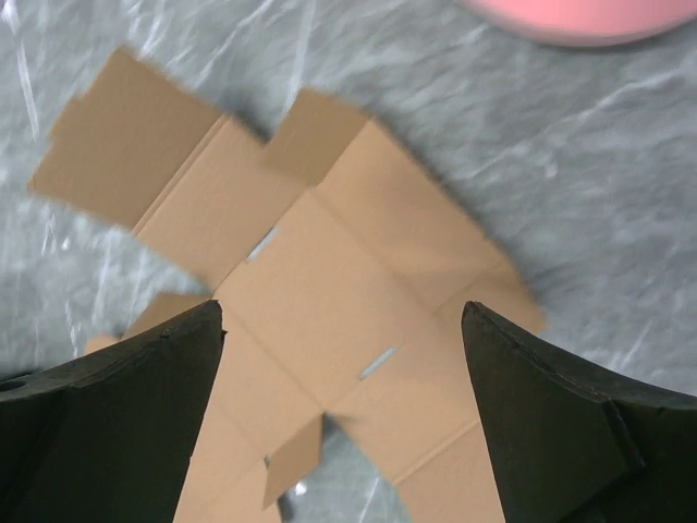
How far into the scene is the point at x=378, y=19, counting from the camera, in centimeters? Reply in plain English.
That's 23.8 cm.
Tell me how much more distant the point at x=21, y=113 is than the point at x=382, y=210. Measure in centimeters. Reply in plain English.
The point at x=21, y=113 is 4.7 cm farther back.
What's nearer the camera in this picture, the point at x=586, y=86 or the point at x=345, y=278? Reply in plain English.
That would be the point at x=586, y=86.
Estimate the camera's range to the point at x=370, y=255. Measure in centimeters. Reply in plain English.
I'd say 26.2 cm.
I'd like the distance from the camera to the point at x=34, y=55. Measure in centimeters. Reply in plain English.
It's roughly 29.0 cm from the lens.
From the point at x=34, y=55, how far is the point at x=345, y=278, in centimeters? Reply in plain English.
About 26.3 cm apart.
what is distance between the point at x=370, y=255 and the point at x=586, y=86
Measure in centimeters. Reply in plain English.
Looks like 14.7 cm.
